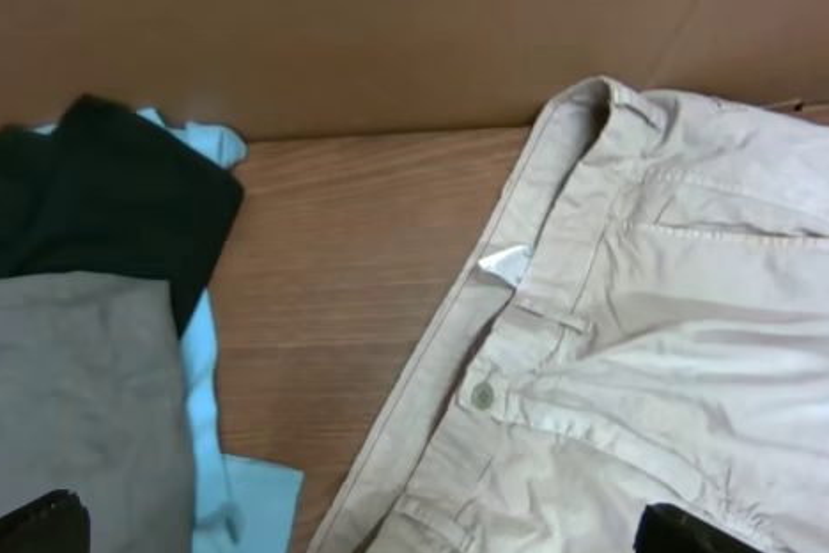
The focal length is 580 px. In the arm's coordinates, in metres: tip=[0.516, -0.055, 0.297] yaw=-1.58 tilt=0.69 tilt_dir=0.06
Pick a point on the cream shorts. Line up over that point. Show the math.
Cream shorts: pixel (691, 366)
Where the gripper would land: (389, 475)
Gap right in the image ≈ 0.204 m
Gap up in the image ≈ 0.073 m
Image right, in the arm's axes = (cos(yaw), sin(yaw)) = (cos(-1.58), sin(-1.58)) = (-0.009, -1.000)
Image up, in the arm's axes = (-sin(yaw), cos(yaw)) = (1.000, -0.009)
Move = gap right · image right + gap up · image up = 0.204 · (-0.009, -1.000) + 0.073 · (1.000, -0.009) = (0.071, -0.205) m
Target = tip + move = (0.516, -0.055) + (0.071, -0.205) = (0.587, -0.260) m
Distance to move = √(0.071² + (-0.205)²) = 0.217 m
Lined up before moving (within 0.02 m)? 0.217 ≥ 0.02, so no
